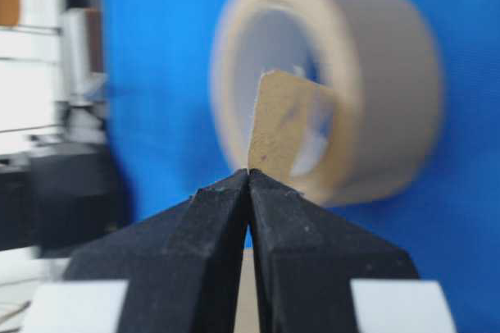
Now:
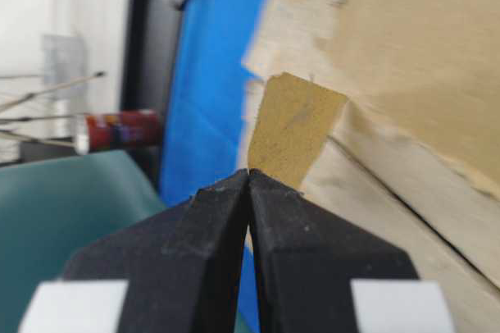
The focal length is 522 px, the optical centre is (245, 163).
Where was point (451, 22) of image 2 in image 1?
out of view
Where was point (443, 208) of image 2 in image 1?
out of view
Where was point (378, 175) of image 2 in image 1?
out of view
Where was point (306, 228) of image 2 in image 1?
on the gripper
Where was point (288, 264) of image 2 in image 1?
on the gripper
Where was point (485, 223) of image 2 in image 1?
out of view
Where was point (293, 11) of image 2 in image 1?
out of view
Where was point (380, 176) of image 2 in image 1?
out of view
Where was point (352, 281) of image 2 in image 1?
on the gripper
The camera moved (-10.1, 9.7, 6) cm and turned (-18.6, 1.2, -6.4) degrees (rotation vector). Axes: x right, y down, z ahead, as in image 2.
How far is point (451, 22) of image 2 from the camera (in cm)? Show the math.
Match in image 1: out of view, so can't triangulate
Depth by eye ≈ 15.1 cm
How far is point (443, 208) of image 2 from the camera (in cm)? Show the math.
Match in image 1: out of view, so can't triangulate
Depth by eye ≈ 15.8 cm
